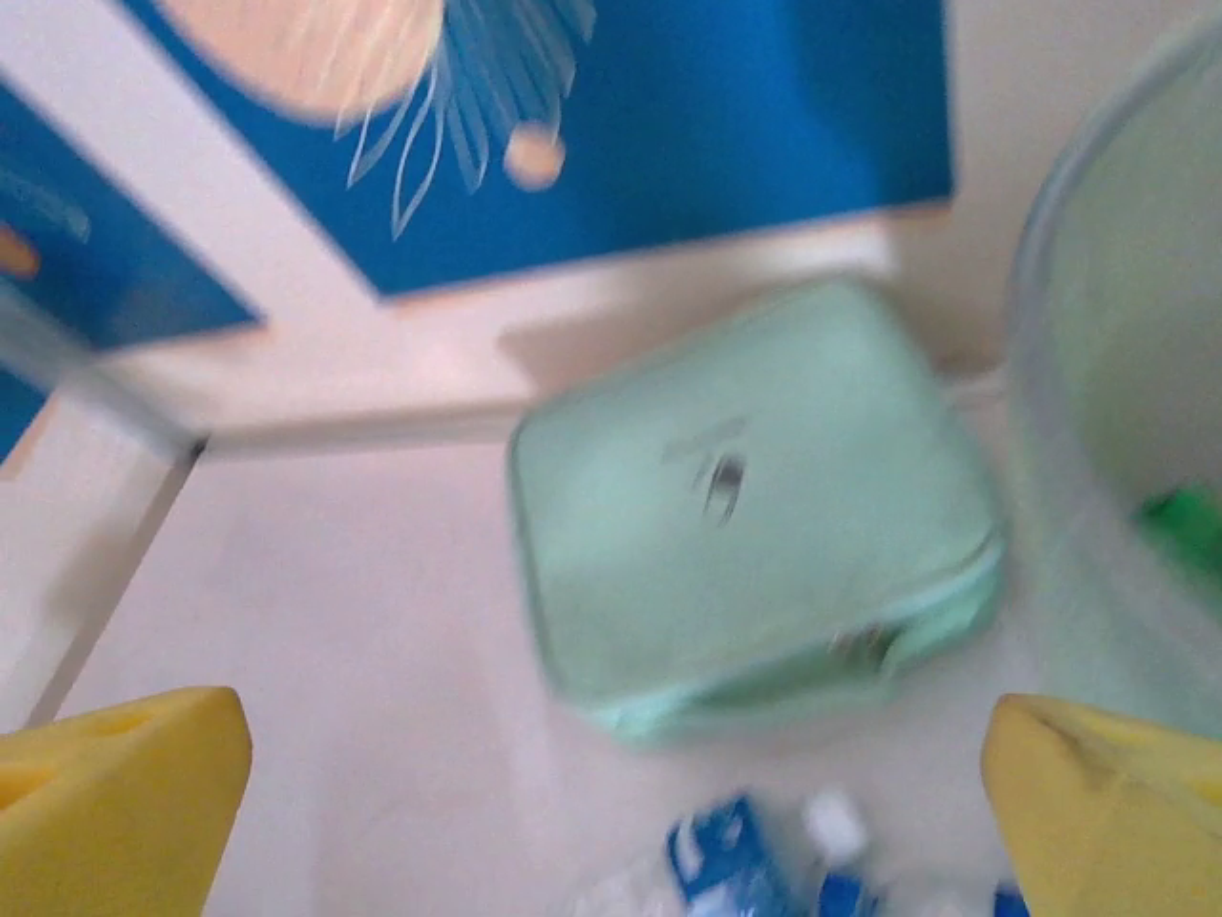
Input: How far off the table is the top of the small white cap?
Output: 45 mm
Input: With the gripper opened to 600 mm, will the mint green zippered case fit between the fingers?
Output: yep
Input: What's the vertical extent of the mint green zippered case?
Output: 92 mm
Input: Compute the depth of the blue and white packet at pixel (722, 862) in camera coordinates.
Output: 340 mm
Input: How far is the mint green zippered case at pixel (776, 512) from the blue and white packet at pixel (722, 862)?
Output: 171 mm
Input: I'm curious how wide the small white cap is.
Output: 26 mm
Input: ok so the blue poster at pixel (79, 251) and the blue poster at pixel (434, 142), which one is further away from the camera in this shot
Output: the blue poster at pixel (79, 251)
